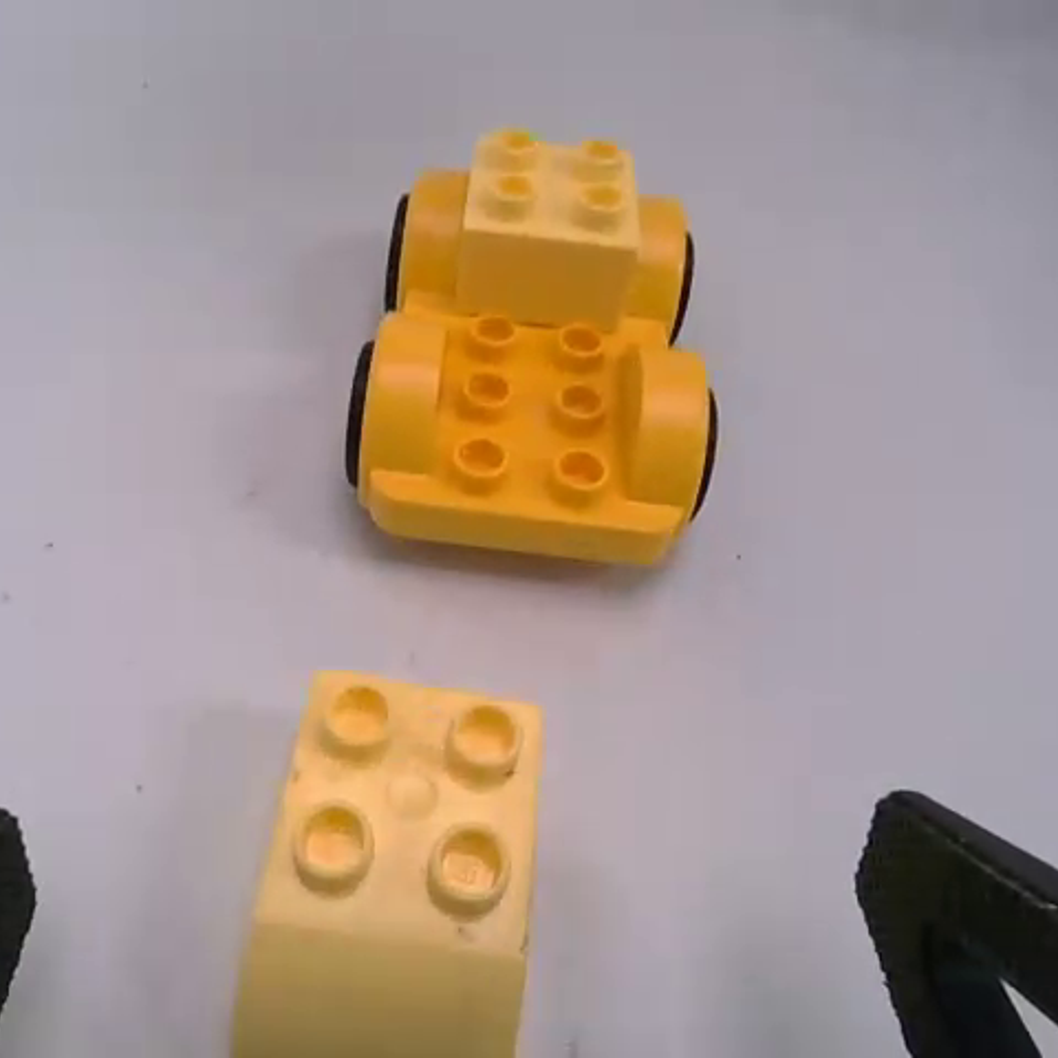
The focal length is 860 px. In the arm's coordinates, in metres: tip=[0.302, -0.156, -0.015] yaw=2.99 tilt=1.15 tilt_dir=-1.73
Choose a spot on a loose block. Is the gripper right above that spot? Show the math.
Loose block: pixel (391, 951)
Spot straight below the gripper: (446, 860)
Offset right in the picture ≈ -0.007 m
Offset up in the picture ≈ -0.009 m
Picture right, in the arm's axes = (cos(yaw), sin(yaw)) = (cos(2.99), sin(2.99)) = (-0.989, 0.151)
Picture up, in the arm's axes = (-sin(yaw), cos(yaw)) = (-0.151, -0.989)
Move = offset right × picture right + offset up × picture up = -0.007 × (-0.989, 0.151) + (-0.009) × (-0.151, -0.989) = (0.008, 0.008) m
Target = tip + move = (0.302, -0.156) + (0.008, 0.008) = (0.310, -0.148) m
Length of the move = √(0.008² + 0.008²) = 0.011 m
Lined up (within 0.02 m)? 0.011 < 0.02, so yes
